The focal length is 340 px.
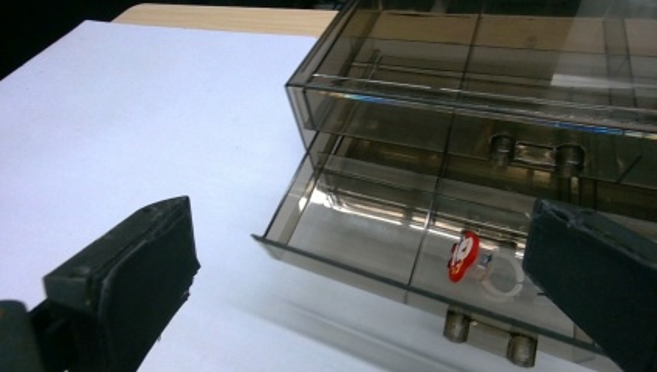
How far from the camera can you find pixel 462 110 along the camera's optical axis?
0.470 ft

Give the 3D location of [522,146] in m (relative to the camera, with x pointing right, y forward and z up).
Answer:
(0.084, 0.143, 0.017)

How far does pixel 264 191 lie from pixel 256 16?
1.066 ft

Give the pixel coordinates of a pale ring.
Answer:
[488,287]

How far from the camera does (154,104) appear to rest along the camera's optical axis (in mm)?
362

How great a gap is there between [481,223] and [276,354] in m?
0.15

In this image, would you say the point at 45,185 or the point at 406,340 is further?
the point at 45,185

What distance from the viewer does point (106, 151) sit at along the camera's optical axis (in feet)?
1.07

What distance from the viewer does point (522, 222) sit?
0.21 meters

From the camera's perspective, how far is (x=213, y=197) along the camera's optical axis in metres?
0.27

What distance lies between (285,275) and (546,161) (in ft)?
0.52

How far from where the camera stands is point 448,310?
144 millimetres

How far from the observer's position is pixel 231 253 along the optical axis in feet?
0.77

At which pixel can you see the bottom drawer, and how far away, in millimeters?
(372, 233), 227 millimeters

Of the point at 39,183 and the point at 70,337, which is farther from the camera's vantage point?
the point at 39,183

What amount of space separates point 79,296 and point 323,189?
204 mm

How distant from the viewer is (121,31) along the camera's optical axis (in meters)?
0.49

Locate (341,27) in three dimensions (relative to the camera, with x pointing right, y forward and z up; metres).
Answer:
(0.009, 0.199, 0.095)
